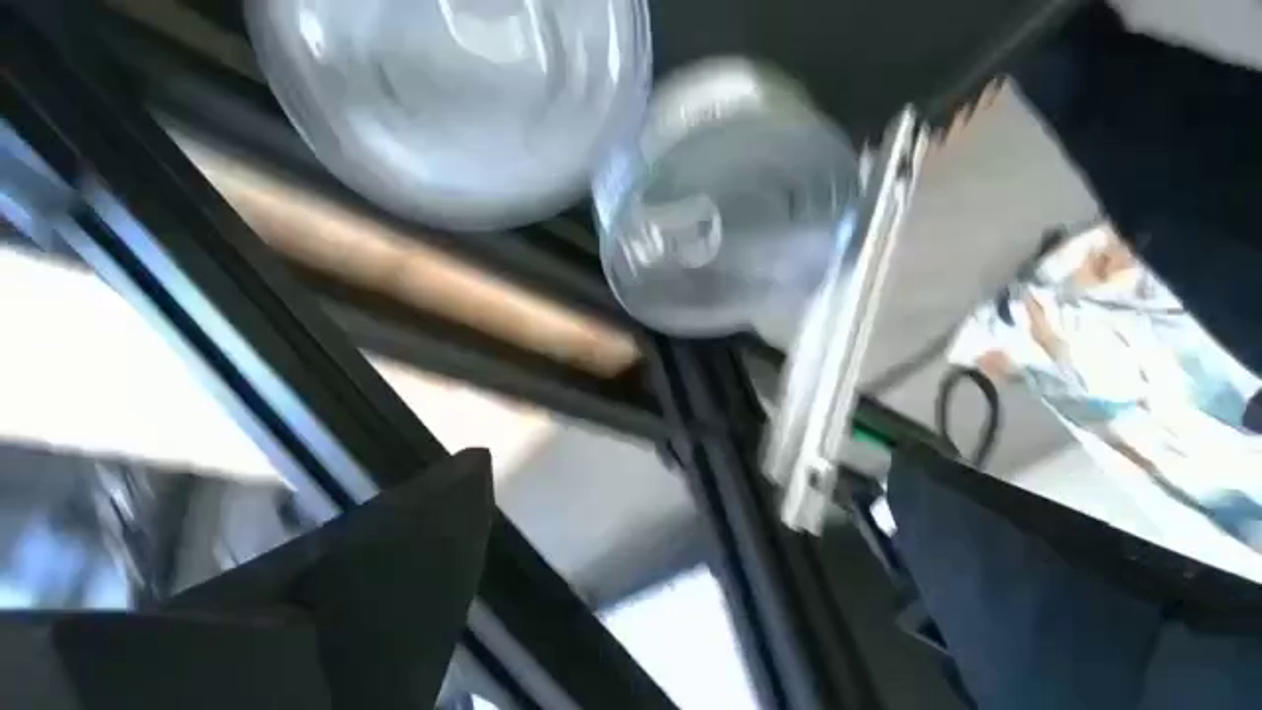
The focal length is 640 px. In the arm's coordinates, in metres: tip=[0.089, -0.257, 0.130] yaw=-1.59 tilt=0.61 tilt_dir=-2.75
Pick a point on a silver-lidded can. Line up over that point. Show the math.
Silver-lidded can: at (724, 190)
Where the gripper would land: (575, 153)
Offset right in the picture ≈ 0.045 m
Offset up in the picture ≈ -0.022 m
Picture right, in the arm's axes = (cos(yaw), sin(yaw)) = (cos(-1.59), sin(-1.59)) = (-0.019, -1.000)
Picture up, in the arm's axes = (-sin(yaw), cos(yaw)) = (1.000, -0.019)
Move = offset right * picture right + offset up * picture up = 0.045 * (-0.019, -1.000) + (-0.022) * (1.000, -0.019) = (-0.023, -0.045) m
Goal = tip + move = (0.089, -0.257) + (-0.023, -0.045) = (0.066, -0.302) m
Length of the move = sqrt((-0.023)^2 + (-0.045)^2) = 0.051 m
Lined up to begin with (within 0.02 m)? 0.051 >= 0.02, so no
